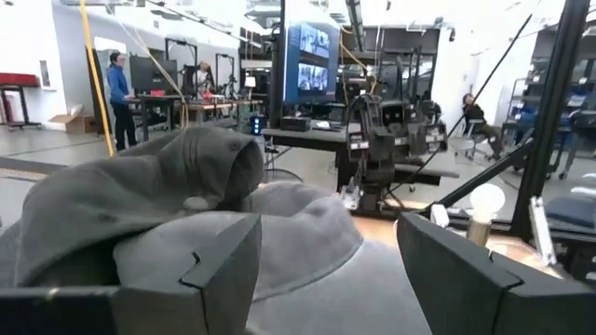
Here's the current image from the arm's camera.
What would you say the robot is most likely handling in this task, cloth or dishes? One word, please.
Cloth
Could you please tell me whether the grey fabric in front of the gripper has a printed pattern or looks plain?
The grey fabric looks plain, with a visible seam line but no obvious printed pattern.
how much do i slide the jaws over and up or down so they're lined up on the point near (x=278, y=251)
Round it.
You'd go 1 inch to the left and 2 inches down.
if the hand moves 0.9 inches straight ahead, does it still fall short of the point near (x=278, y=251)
yep
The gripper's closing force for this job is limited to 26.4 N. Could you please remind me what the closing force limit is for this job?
It is 26.4 N.
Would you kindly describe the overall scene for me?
Dark gripper fingers are close to a bundle of grey fabric in the foreground. Behind it is a bright, open workshop or lab with robotic equipment, black frames, a mounted screen and cluttered tables. A few people can be seen in the background.
